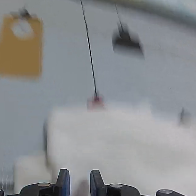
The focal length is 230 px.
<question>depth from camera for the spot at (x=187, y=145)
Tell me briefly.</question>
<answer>About 11.5 inches from the camera.</answer>
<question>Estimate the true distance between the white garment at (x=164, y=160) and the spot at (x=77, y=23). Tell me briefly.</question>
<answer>Best guess: 9.3 inches.</answer>
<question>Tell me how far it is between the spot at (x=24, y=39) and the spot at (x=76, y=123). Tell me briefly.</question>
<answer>I get 5.3 inches.</answer>
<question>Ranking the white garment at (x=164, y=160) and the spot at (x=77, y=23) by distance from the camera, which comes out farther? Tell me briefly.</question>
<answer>The spot at (x=77, y=23) is deeper.</answer>
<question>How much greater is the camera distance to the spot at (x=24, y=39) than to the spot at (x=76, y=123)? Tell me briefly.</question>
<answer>Close to 1.8 inches.</answer>
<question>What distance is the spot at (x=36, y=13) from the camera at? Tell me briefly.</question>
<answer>That's 12.8 inches.</answer>
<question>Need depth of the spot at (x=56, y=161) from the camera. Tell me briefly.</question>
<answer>Close to 8.3 inches.</answer>
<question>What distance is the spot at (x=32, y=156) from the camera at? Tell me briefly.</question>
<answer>Approximately 8.3 inches.</answer>
